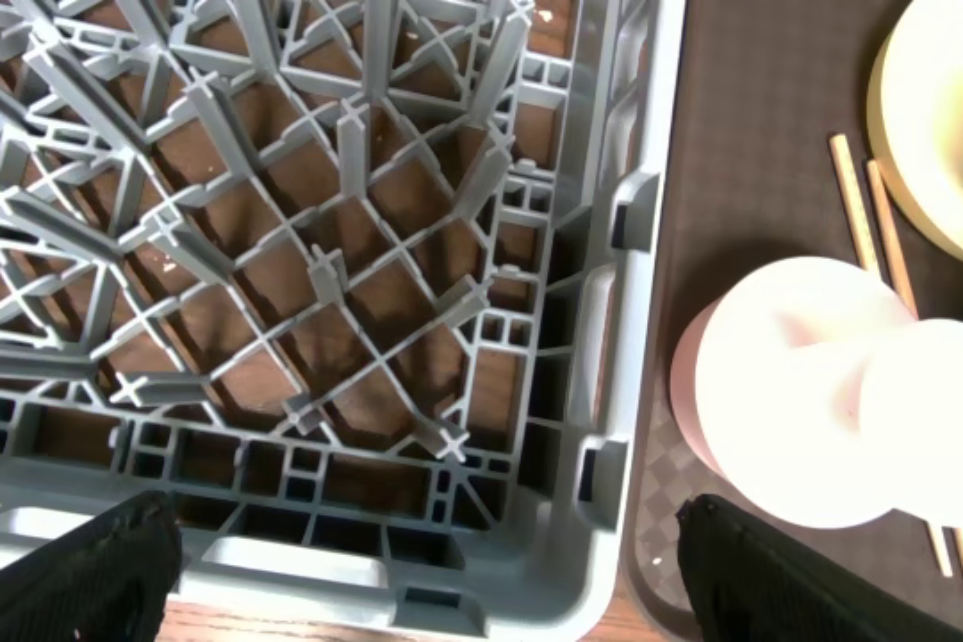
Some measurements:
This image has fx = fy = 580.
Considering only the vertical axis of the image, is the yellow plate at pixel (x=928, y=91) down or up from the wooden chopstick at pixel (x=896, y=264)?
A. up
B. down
A. up
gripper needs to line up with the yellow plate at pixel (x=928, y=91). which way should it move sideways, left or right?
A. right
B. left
A. right
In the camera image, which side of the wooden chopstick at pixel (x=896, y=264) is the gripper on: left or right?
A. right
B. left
B. left
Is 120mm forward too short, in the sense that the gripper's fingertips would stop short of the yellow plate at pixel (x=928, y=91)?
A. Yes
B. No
A. Yes
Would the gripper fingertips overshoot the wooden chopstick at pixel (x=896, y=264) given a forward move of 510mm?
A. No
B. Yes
B. Yes
